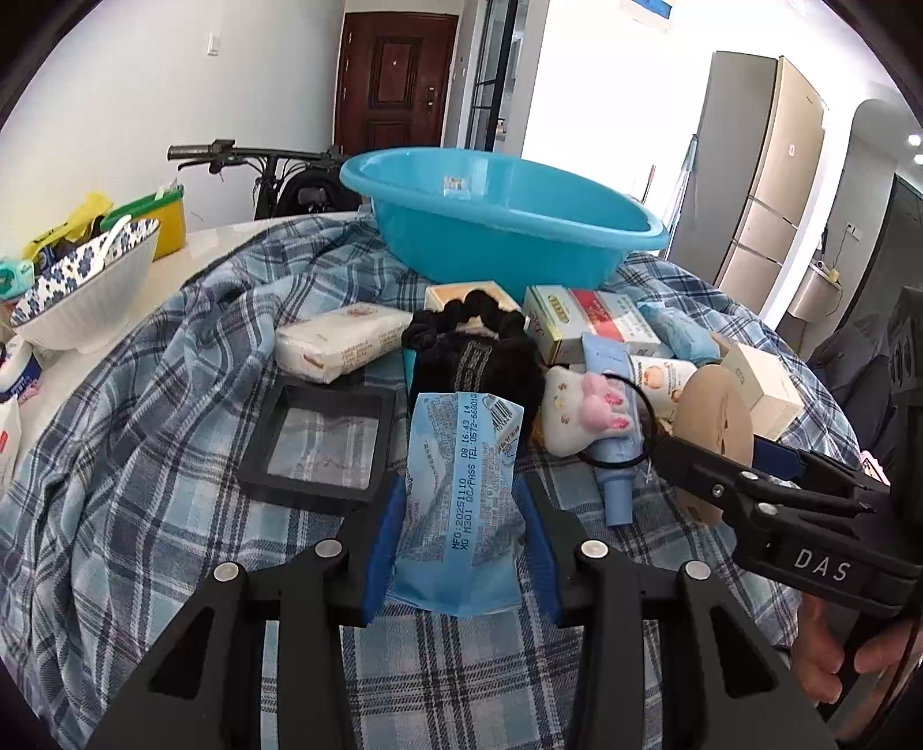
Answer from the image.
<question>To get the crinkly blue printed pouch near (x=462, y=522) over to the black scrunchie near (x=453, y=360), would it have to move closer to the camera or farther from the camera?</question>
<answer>Farther.</answer>
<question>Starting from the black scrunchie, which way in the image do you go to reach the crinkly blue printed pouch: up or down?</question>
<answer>Down.</answer>
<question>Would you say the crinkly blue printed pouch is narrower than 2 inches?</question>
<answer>Yes.</answer>
